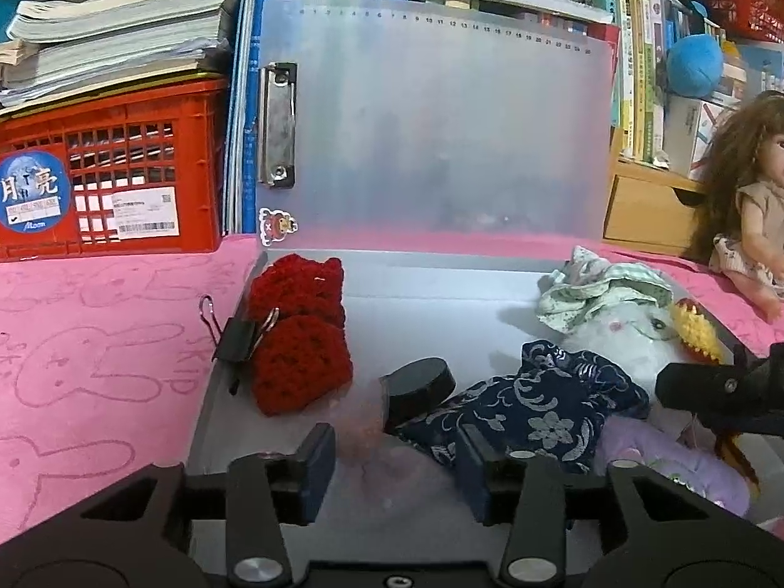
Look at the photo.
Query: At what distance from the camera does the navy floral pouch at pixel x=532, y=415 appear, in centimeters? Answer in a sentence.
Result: The distance between the lens and the navy floral pouch at pixel x=532, y=415 is 17.9 centimeters.
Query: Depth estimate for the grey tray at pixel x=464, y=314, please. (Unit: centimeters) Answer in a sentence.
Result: The grey tray at pixel x=464, y=314 is at a depth of 29.7 centimeters.
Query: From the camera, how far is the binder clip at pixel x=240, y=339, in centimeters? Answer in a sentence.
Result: The binder clip at pixel x=240, y=339 is at a depth of 20.3 centimeters.
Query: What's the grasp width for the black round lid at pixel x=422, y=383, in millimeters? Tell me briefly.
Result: The black round lid at pixel x=422, y=383 measures 34 millimeters across.
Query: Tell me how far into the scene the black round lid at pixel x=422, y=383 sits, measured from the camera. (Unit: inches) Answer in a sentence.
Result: The estimated depth of the black round lid at pixel x=422, y=383 from the camera is 8.0 inches.
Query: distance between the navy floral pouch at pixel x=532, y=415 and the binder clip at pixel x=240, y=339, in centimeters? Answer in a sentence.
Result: The direct distance between the navy floral pouch at pixel x=532, y=415 and the binder clip at pixel x=240, y=339 works out to 13.1 centimeters.
